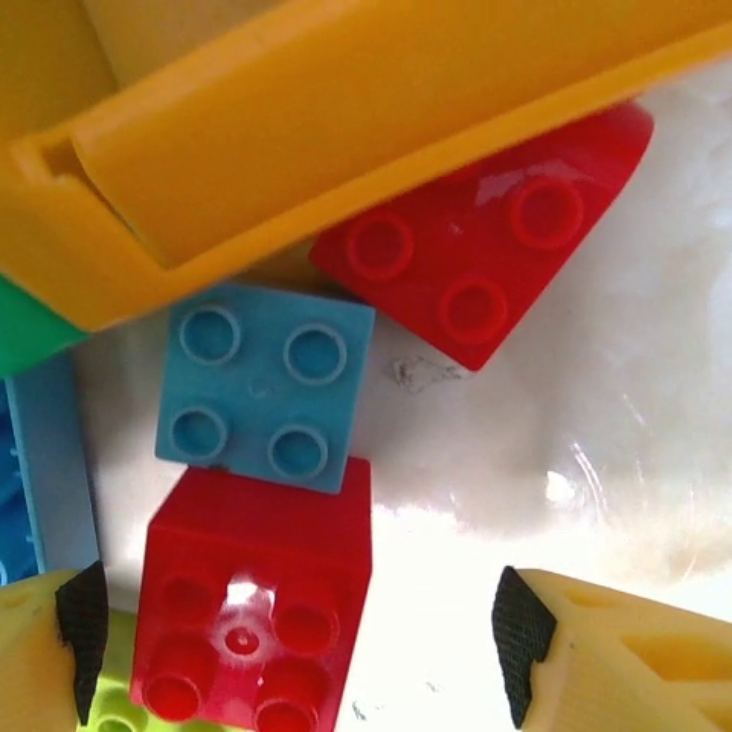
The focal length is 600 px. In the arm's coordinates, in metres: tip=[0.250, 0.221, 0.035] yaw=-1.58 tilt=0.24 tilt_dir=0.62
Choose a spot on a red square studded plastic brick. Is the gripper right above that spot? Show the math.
Red square studded plastic brick: at (249, 612)
Spot straight below the gripper: (298, 599)
Error right in the image: about -0.006 m
Error up in the image: about 0.003 m
Image right, in the arm's axes = (cos(yaw), sin(yaw)) = (cos(-1.58), sin(-1.58)) = (-0.009, -1.000)
Image up, in the arm's axes = (-sin(yaw), cos(yaw)) = (1.000, -0.009)
Move = error right * image right + error up * image up = -0.006 * (-0.009, -1.000) + 0.003 * (1.000, -0.009) = (0.003, 0.006) m
New position = tip + move = (0.250, 0.221) + (0.003, 0.006) = (0.253, 0.227) m
Distance to move = sqrt(0.003^2 + 0.006^2) = 0.007 m
Lined up (within 0.02 m)? 0.007 < 0.02, so yes
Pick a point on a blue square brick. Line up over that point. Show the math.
Blue square brick: at (260, 385)
Spot straight below the gripper: (298, 599)
Error right in the image: about -0.006 m
Error up in the image: about 0.032 m
Image right, in the arm's axes = (cos(yaw), sin(yaw)) = (cos(-1.58), sin(-1.58)) = (-0.009, -1.000)
Image up, in the arm's axes = (-sin(yaw), cos(yaw)) = (1.000, -0.009)
Move = error right * image right + error up * image up = -0.006 * (-0.009, -1.000) + 0.032 * (1.000, -0.009) = (0.032, 0.006) m
New position = tip + move = (0.250, 0.221) + (0.032, 0.006) = (0.282, 0.227) m
Distance to move = sqrt(0.032^2 + 0.006^2) = 0.033 m
Lined up already (within 0.02 m)? 0.033 >= 0.02, so no
